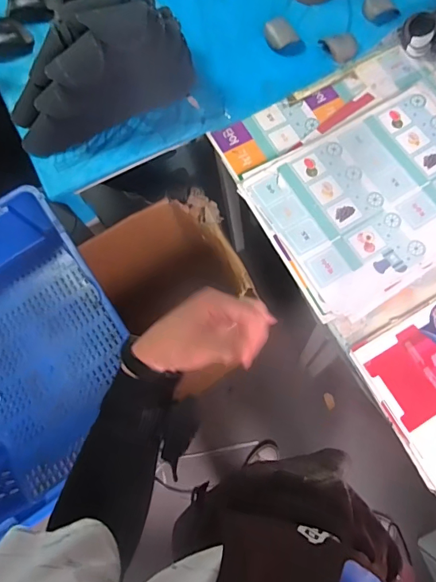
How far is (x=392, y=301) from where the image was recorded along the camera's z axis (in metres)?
0.91

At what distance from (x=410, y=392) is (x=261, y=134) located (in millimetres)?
713

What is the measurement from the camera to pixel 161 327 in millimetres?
432

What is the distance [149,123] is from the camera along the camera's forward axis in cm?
111.5

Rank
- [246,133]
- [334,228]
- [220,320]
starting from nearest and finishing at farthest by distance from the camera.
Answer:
1. [220,320]
2. [334,228]
3. [246,133]

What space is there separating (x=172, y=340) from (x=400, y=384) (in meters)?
0.61

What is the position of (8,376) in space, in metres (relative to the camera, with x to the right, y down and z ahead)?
(-0.525, 0.214, 1.121)

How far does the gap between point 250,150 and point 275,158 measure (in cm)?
6.8

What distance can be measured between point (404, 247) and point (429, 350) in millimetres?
239

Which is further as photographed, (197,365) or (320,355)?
(320,355)

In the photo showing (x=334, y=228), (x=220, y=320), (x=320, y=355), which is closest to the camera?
(x=220, y=320)

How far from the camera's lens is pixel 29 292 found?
3.863 feet

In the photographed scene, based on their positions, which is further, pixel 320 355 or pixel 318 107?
pixel 320 355

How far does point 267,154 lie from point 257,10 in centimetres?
49.8

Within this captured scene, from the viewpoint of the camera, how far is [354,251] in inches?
37.19

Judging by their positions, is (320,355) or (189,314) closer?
(189,314)

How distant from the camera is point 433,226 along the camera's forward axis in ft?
3.11

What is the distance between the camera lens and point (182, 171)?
6.394 ft

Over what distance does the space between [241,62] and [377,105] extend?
39.1 cm

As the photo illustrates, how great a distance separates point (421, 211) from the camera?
960mm

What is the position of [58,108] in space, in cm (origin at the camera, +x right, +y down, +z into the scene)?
(-38.0, -44.2, 103.1)

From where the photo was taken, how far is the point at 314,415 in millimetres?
1671

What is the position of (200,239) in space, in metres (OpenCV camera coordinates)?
(-0.049, -0.156, 1.251)
